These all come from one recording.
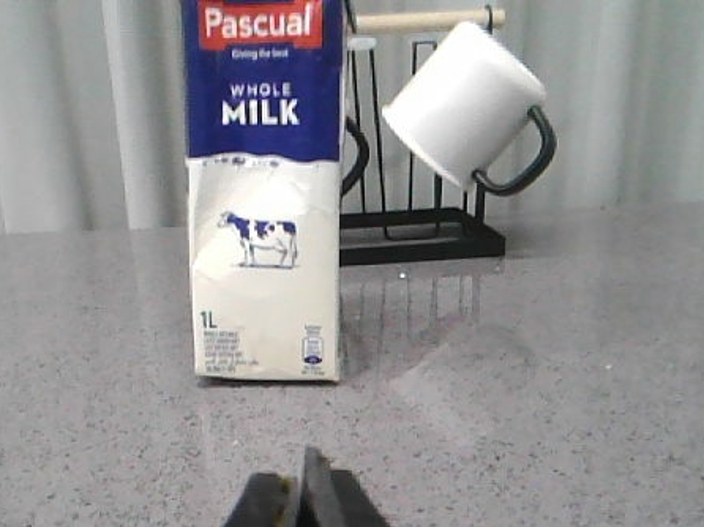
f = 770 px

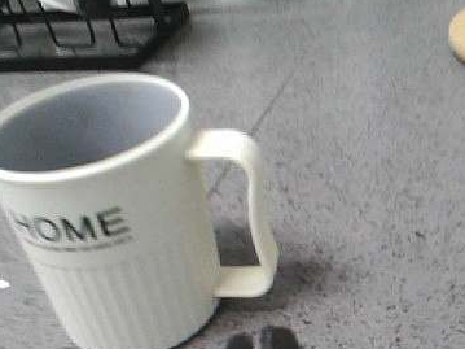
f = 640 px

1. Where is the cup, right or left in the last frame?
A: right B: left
B
